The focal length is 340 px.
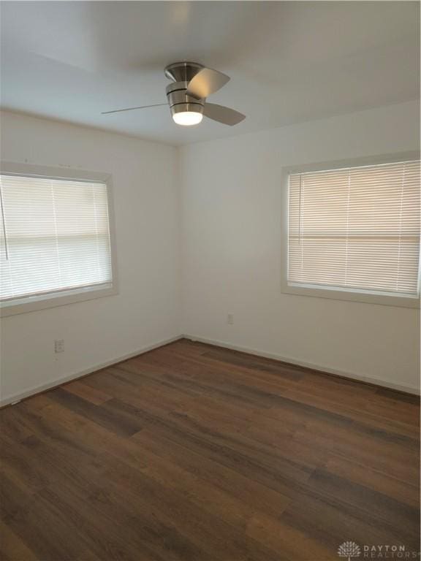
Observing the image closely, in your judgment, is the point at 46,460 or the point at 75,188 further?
the point at 75,188

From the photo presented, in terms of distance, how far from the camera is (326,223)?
3.38m

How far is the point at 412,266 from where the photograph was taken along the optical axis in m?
2.98

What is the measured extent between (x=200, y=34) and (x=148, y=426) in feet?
8.60

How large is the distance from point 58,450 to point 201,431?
1.03 meters

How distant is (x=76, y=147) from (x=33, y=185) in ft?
1.97

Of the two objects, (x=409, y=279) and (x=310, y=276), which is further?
(x=310, y=276)

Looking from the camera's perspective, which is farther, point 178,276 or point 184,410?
point 178,276

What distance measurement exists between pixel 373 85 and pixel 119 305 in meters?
3.16

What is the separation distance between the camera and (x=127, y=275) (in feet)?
13.1

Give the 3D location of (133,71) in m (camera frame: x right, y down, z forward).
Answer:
(-0.47, -1.28, 2.07)

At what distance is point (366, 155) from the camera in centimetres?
305

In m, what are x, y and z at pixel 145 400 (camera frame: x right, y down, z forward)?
(-0.59, 1.09, 3.07)

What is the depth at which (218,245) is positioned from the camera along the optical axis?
4.19 meters

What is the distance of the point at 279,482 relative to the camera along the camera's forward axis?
6.82 feet

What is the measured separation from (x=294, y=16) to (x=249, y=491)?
2.52 m

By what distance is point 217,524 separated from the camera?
70.5 inches

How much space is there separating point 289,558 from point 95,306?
9.25 ft

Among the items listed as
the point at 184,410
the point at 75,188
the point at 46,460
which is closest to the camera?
the point at 46,460

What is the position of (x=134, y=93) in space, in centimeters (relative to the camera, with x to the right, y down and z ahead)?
(-55, -135, 243)

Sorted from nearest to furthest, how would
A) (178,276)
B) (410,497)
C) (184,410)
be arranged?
(410,497) < (184,410) < (178,276)

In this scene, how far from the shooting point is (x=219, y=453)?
7.68ft

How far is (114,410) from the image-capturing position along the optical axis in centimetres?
293
